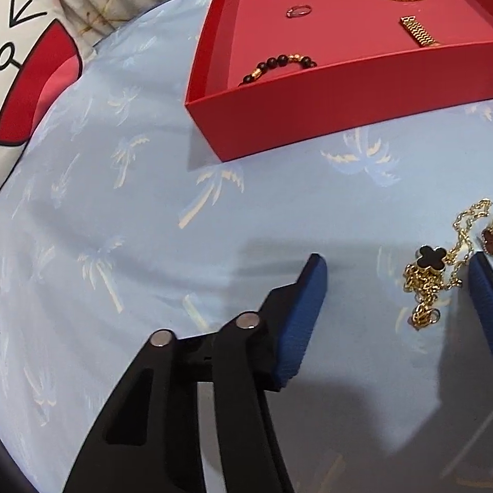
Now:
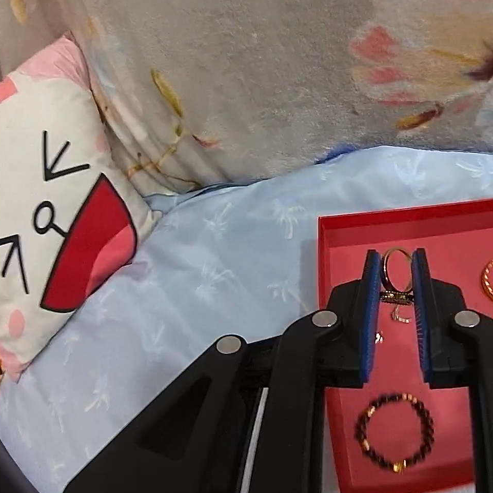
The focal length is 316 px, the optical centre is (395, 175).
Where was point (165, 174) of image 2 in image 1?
[110, 20]
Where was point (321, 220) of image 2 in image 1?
out of view
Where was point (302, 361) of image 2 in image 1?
on the gripper
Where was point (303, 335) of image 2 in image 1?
on the gripper
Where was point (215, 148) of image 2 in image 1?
out of view
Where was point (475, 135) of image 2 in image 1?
out of view
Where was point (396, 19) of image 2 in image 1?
out of view
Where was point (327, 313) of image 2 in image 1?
on the gripper
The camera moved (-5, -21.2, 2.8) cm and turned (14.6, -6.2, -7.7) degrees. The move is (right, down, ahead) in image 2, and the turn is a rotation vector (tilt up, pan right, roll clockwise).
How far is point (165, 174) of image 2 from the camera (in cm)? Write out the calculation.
Same point in image 1: (110, 20)
Lens distortion: too large to triangulate
Depth by eye: about 37.0 cm
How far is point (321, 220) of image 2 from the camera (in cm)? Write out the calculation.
Same point in image 1: out of view, so can't triangulate
Depth by eye: about 28.0 cm
